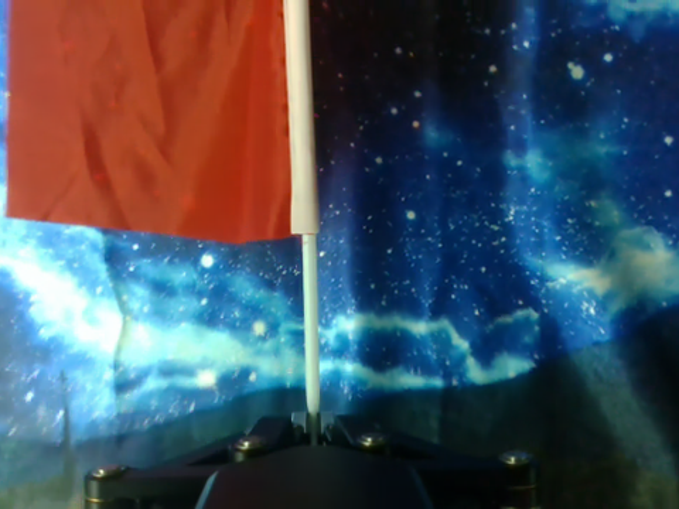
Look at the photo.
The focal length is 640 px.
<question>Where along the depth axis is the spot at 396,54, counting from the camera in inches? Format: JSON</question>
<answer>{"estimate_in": 14.2}</answer>
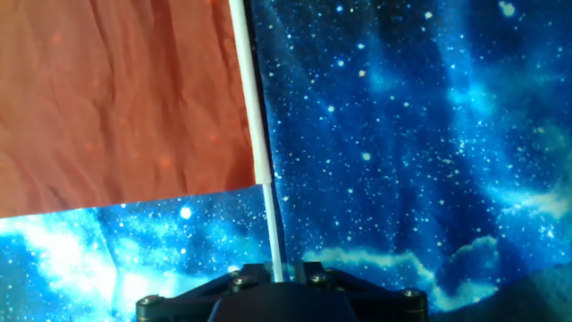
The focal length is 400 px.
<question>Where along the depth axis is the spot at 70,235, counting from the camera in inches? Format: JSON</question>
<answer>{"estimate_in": 11.7}</answer>
